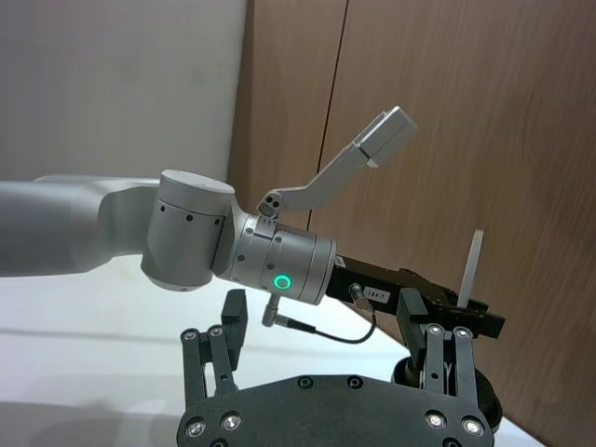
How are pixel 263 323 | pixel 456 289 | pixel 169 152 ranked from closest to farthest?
pixel 263 323 < pixel 456 289 < pixel 169 152

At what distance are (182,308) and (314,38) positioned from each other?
523 millimetres

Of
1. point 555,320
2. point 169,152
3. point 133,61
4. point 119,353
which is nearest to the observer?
point 555,320

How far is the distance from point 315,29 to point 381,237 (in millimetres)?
401

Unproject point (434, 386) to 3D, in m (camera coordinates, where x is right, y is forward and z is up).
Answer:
(0.047, 0.126, -0.056)

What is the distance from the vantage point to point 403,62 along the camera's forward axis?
0.52 metres

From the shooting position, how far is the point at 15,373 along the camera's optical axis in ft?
1.26

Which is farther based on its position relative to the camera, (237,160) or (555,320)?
(237,160)

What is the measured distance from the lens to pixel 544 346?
397 mm

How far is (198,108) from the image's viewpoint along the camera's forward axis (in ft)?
2.81

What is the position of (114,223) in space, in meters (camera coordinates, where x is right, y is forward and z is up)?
(-0.139, 0.273, 0.000)

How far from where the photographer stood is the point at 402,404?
0.10 metres

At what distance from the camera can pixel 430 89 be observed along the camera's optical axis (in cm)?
49.0

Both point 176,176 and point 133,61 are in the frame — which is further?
point 133,61

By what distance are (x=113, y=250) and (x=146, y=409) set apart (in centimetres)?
18.9

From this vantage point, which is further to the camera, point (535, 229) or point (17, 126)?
point (17, 126)

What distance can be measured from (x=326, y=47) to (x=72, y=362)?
607mm

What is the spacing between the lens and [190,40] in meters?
0.79

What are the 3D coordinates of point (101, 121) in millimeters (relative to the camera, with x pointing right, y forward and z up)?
(-409, 748, 210)

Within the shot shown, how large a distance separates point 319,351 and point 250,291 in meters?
0.18

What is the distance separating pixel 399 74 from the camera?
528 mm

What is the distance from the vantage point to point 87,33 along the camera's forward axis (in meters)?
0.68

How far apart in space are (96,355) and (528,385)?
0.50m
